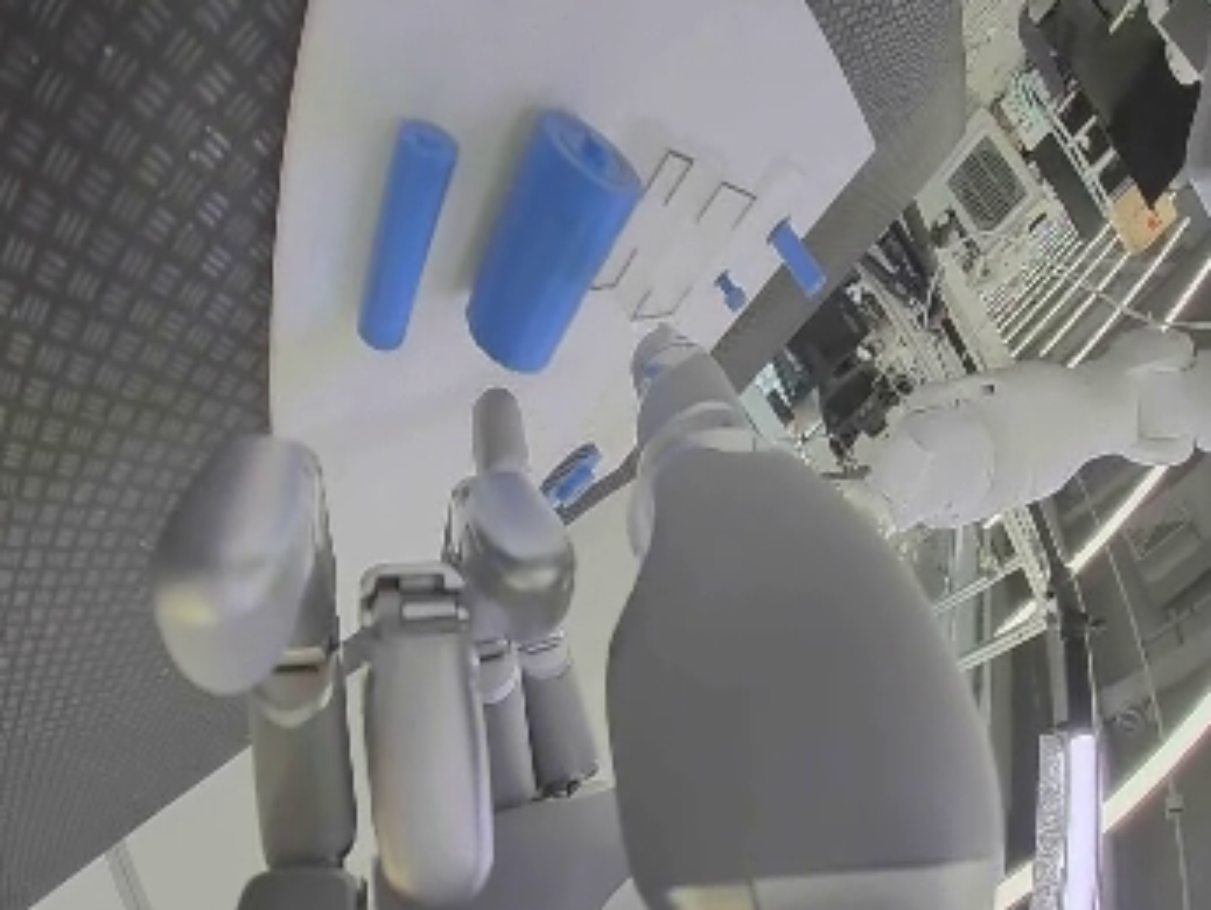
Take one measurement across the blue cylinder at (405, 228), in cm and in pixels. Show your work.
True size ≈ 4.8 cm
Edge pixels: (376, 348), (432, 124)
Size in the image = √((432 − 376)² + (348 − 124)²) = 231 px
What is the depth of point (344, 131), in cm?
8.1
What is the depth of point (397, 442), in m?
0.19
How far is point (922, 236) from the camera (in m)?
0.62
